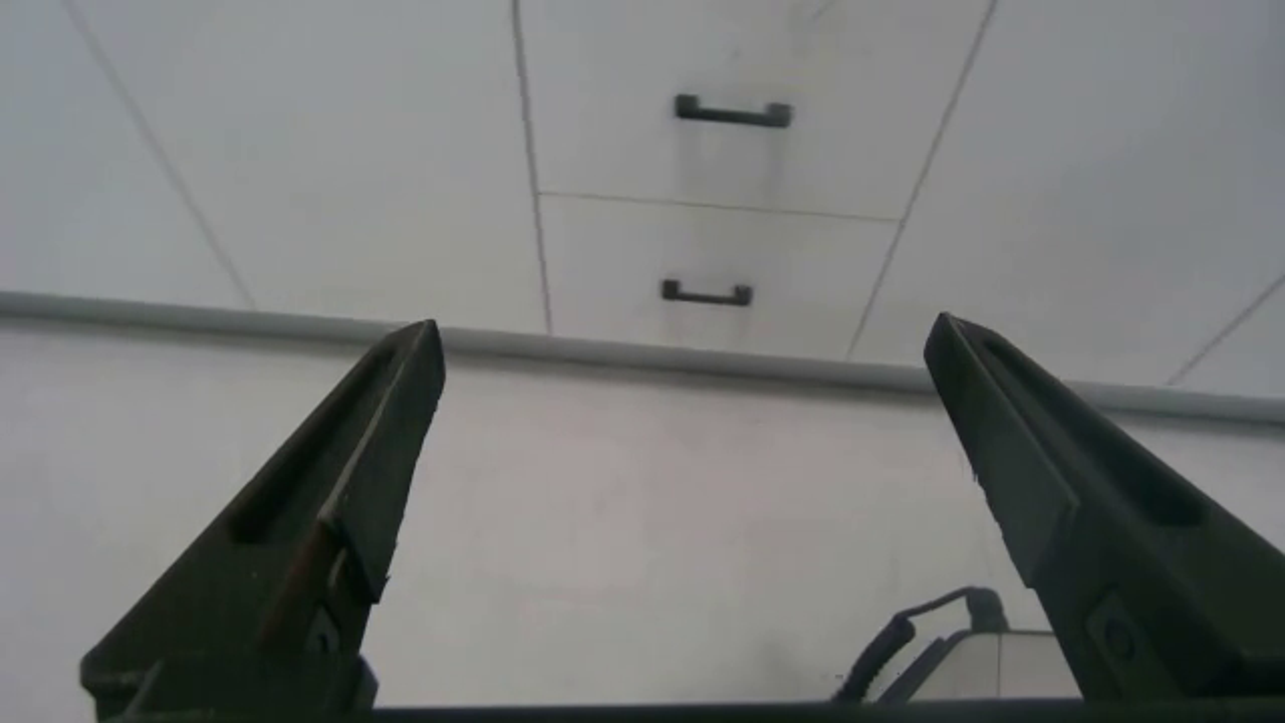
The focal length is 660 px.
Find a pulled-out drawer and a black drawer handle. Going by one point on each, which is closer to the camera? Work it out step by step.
Pulled-out drawer: at (765, 274), depth ≈ 72.5 cm
Black drawer handle: at (778, 113), depth ≈ 57.2 cm
Compare the depths: 57.2 < 72.5
Closer: black drawer handle
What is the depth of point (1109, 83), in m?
0.538
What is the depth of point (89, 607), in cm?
68.3
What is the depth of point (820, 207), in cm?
65.2
